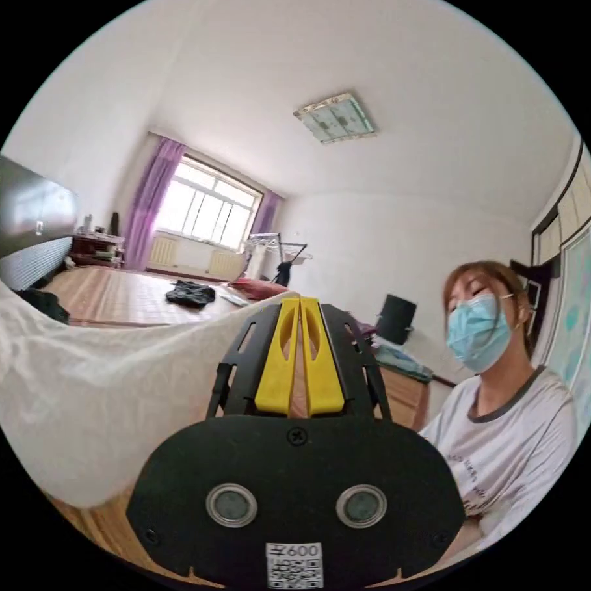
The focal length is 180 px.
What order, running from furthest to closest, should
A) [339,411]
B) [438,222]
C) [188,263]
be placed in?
1. [188,263]
2. [438,222]
3. [339,411]

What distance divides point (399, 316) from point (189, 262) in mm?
4331

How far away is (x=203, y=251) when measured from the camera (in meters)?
3.918

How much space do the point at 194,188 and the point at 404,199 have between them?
432.0 centimetres

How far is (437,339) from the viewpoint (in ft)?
7.924

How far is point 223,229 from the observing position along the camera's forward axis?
13.736ft

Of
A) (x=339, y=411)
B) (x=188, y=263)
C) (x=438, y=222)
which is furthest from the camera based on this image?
(x=188, y=263)

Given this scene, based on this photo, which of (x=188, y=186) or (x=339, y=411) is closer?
(x=339, y=411)

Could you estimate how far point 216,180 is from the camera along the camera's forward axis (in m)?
3.604

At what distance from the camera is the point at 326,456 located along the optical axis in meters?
0.040

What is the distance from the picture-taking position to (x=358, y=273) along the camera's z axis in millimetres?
3372

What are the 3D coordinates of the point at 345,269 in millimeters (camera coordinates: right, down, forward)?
(999, -523, 3551)

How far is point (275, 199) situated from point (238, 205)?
3.606 ft

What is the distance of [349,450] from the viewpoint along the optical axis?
0.041 metres

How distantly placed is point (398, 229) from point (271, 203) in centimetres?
340.5

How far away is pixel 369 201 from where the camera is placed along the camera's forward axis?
3218mm

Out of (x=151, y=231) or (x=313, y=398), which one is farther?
(x=151, y=231)

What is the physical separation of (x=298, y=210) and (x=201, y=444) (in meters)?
4.973

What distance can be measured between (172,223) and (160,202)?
0.541 meters

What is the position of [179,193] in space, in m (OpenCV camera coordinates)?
(-2.502, -2.205, 3.115)

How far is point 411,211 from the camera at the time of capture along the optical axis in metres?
2.694

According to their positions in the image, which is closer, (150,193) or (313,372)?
(313,372)

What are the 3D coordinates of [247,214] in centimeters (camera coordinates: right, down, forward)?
(-126.6, -214.9, 447.2)
